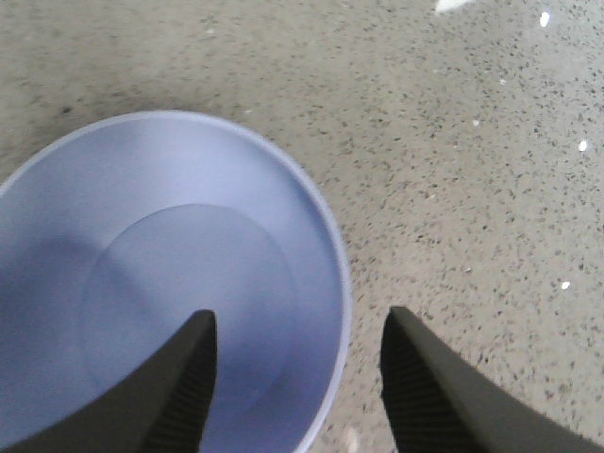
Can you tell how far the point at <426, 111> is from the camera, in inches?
10.3 in
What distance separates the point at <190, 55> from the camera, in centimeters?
27.9 cm
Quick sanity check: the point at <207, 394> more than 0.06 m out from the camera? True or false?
True
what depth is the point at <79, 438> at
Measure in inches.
2.5 in
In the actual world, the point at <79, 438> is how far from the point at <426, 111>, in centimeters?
23.8 cm
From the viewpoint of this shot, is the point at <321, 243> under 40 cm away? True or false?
True
